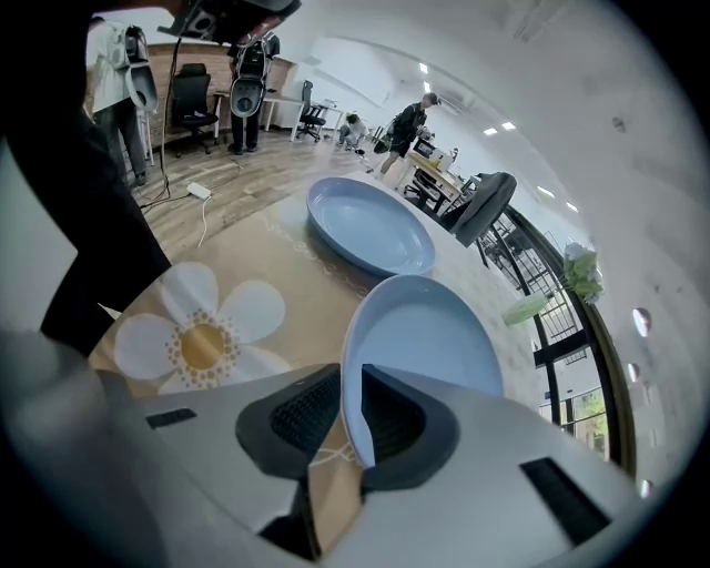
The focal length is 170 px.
Of the two, point (315, 198) and point (404, 225), which one is farther back?
[A] point (315, 198) [B] point (404, 225)
Answer: [B]
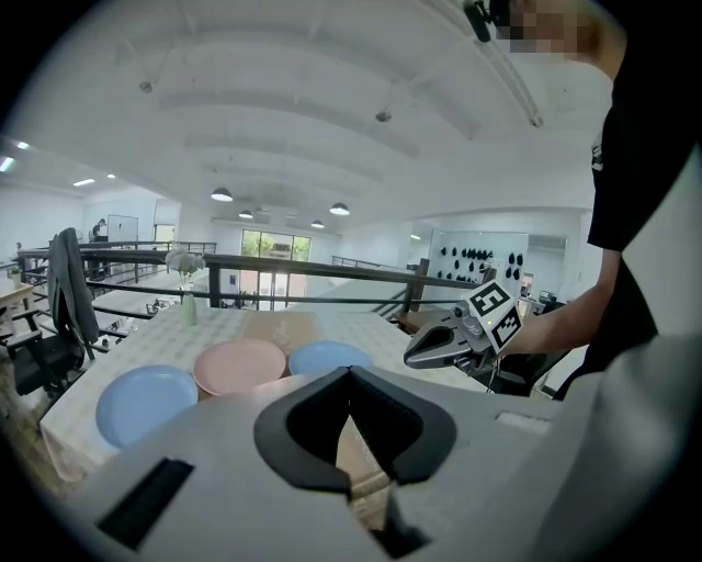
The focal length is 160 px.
Of the two, point (476, 256) and point (445, 363), which one is farther back?
[A] point (476, 256) [B] point (445, 363)
Answer: [A]
